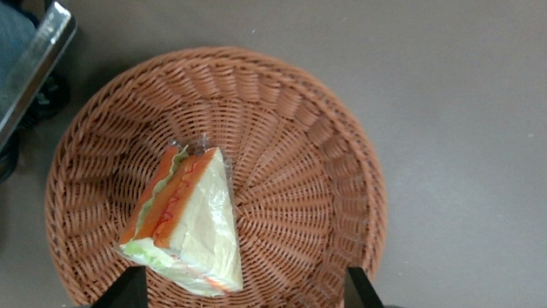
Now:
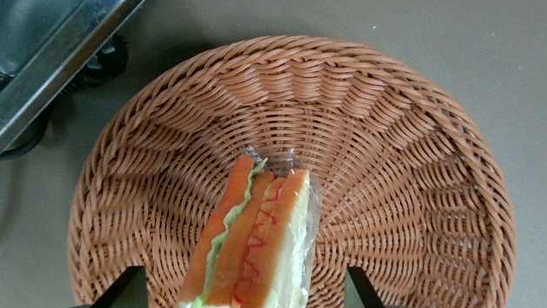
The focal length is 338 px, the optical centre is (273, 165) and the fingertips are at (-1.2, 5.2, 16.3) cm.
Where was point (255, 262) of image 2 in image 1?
[171, 211]
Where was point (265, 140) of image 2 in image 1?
[186, 132]
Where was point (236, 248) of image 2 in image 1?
[160, 206]
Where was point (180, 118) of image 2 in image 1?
[116, 128]
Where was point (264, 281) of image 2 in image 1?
[175, 219]
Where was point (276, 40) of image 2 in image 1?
[168, 55]
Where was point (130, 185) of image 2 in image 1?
[89, 187]
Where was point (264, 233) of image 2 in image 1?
[180, 193]
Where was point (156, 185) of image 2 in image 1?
[112, 185]
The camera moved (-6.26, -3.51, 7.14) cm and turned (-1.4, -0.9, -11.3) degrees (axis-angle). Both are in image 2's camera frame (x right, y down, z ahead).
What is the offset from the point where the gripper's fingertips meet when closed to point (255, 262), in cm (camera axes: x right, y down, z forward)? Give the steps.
In image 1: (171, 211)
Lens distortion: small
Without the rotation = (171, 211) rotated by (1.4, 0.9, 11.3) degrees = (171, 182)
Disparity in x = 171 - 255 = -84 px
Pixels from centre = 171 - 273 = -102 px
Depth = (focal length * move right - pixels from centre * move ahead) / disparity = (338 * (-6.26) - (-102) * 7.14) / (-84) = (-2115.88 - (-728.28)) / (-84) = -1387.6 / (-84) = 16.5 cm
Right of the camera = (x - centre x) * depth / focal length = (255 - 273) * 16.5 / 338 = -0.9 cm
Down from the camera = (y - centre y) * depth / focal length = (262 - 165) * 16.5 / 338 = 4.7 cm
From the fingertips = (right, down, depth) - fingertips = (-0.9, 4.7, 16.5) - (-1.2, 5.2, 16.3) = (0.3, -0.5, 0.2) cm
Would the fingertips close on that exact spot? yes
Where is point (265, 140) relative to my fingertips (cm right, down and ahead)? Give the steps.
In image 1: (186, 132)
Lens distortion: small
Without the rotation = (186, 132) rotated by (1.4, 0.9, 11.3) degrees = (200, 108)
Disparity in x = 200 - 265 = -65 px
Pixels from centre = 200 - 273 = -73 px
Depth = (focal length * move right - pixels from centre * move ahead) / disparity = (338 * (-6.26) - (-73) * 7.14) / (-65) = (-2115.88 - (-521.22)) / (-65) = -1594.66 / (-65) = 24.5 cm
Right of the camera = (x - centre x) * depth / focal length = (265 - 273) * 24.5 / 338 = -0.6 cm
Down from the camera = (y - centre y) * depth / focal length = (140 - 165) * 24.5 / 338 = -1.8 cm
From the fingertips = (right, down, depth) - fingertips = (-0.6, -1.8, 24.5) - (-1.2, 5.2, 16.3) = (0.6, -7.0, 8.2) cm
Would the fingertips close on that exact spot? no
